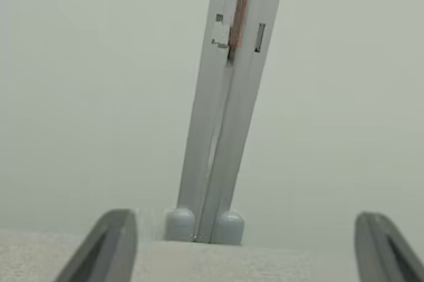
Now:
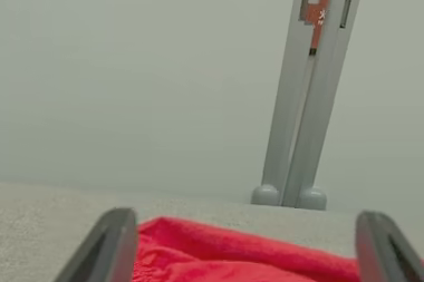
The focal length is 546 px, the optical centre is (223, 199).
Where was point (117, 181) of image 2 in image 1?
[23, 200]
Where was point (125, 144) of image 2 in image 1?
[30, 162]
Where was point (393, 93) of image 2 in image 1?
[309, 114]
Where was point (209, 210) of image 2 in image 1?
hidden
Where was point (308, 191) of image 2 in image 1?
[225, 214]
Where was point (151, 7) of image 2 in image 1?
[56, 19]
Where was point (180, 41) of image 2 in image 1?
[88, 56]
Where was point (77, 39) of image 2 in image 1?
out of view
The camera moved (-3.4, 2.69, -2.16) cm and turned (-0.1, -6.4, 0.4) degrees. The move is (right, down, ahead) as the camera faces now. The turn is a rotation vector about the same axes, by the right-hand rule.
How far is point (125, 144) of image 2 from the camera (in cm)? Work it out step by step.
Same point in image 1: (30, 162)
Lens distortion: small
Corrected for the turn = (30, 162) rotated by (0.1, 6.4, -0.4) degrees = (96, 163)
Parallax in x = 96 − 125 = -29 px
Pixels from centre = 96 − 223 = -127 px
Depth = (focal length × move right − pixels from centre × move ahead) ÷ parallax = (546 × (-3.4) − (-127) × (-2.16)) ÷ (-29) = (-1856.4 − 274.32) ÷ (-29) = -2130.72 ÷ (-29) = 73.5 cm
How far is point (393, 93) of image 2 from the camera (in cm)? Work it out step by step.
Same point in image 1: (309, 114)
Lens distortion: small
Corrected for the turn = (309, 114) rotated by (0.1, 6.4, -0.4) degrees = (372, 110)
Parallax in x = 372 − 393 = -21 px
Pixels from centre = 372 − 223 = 149 px
Depth = (focal length × move right − pixels from centre × move ahead) ÷ parallax = (546 × (-3.4) − 149 × (-2.16)) ÷ (-21) = (-1856.4 − (-321.84)) ÷ (-21) = -1534.56 ÷ (-21) = 73.1 cm
